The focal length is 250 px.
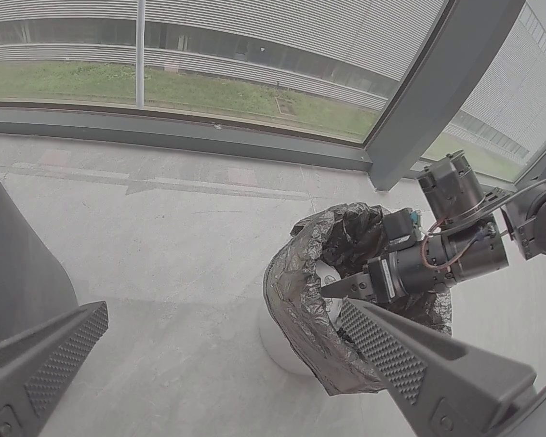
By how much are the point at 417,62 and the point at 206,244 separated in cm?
74.5

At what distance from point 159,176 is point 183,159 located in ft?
0.281

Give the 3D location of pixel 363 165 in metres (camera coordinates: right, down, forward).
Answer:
(0.302, -0.166, 0.809)

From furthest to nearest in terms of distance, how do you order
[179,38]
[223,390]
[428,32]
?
[428,32], [179,38], [223,390]

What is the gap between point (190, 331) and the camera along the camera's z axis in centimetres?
39.8

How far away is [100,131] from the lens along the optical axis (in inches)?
19.66

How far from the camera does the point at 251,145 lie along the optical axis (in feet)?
2.135

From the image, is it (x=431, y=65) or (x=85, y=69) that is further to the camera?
(x=431, y=65)

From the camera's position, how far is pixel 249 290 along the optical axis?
0.480m

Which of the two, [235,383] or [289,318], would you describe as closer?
[289,318]

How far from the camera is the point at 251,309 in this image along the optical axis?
1.516ft

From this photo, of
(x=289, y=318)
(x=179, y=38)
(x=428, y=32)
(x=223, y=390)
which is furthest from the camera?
(x=428, y=32)

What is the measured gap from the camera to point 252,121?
680 millimetres

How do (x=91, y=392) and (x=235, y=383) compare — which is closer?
(x=91, y=392)

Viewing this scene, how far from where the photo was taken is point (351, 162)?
2.575 ft

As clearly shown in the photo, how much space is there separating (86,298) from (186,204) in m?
0.279

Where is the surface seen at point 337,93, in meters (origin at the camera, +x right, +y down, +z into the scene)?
(0.193, -0.346, 0.658)

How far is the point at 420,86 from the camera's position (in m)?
0.608

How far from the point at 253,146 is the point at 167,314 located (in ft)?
1.508

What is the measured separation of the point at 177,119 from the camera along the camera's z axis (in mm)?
601

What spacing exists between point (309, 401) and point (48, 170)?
0.721 meters

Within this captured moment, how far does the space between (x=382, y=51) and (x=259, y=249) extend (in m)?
0.601

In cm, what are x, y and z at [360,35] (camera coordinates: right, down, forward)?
(24.1, -44.2, 52.4)
